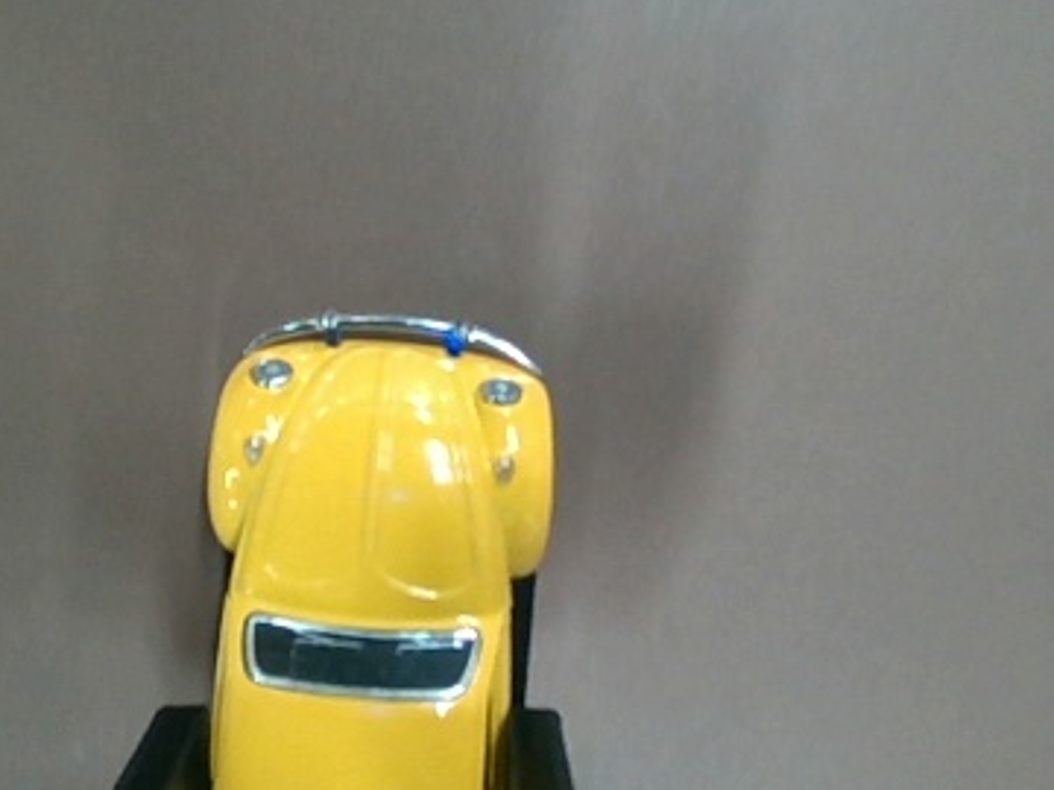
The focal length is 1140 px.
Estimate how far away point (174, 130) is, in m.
0.165
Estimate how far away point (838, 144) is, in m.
0.166
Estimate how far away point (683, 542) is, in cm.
17.2
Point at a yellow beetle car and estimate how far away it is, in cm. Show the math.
Pixel: (364, 683)
Endpoints: (217, 683), (512, 692)
Size in pixels = sqrt((512 - 217)^2 + (692 - 683)^2) = 295 px
Real size: about 3.7 cm
Depth = focal length * real size / size in pixels = 1140 * 3.7 / 295 = 14.3 cm
